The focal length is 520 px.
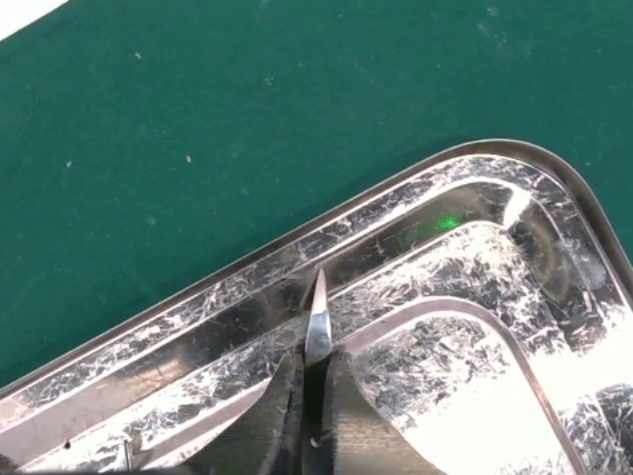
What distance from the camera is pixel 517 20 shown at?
15.6cm

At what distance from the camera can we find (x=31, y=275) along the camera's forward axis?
155 mm

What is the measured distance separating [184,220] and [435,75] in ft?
0.280

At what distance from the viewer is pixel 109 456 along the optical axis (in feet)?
0.494

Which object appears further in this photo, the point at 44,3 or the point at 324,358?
the point at 44,3

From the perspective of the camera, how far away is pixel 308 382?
119 millimetres

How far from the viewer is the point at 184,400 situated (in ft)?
0.497

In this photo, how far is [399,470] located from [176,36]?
15.2 cm

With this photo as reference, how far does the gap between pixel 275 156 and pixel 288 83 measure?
2.2 centimetres

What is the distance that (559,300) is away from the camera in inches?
5.93

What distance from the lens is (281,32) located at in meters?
0.157

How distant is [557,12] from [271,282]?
11.8 centimetres

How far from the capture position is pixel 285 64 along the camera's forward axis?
157 millimetres

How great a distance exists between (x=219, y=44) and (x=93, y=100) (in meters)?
0.040

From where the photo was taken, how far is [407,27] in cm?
15.6

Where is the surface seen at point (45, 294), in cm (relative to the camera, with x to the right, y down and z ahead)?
(-7.8, 1.7, 15.4)

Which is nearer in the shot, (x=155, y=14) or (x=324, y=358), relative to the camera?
(x=324, y=358)

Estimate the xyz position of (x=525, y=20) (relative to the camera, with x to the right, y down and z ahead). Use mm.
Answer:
(63, -65, 156)

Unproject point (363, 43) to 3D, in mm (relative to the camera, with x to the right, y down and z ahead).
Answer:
(14, -57, 157)
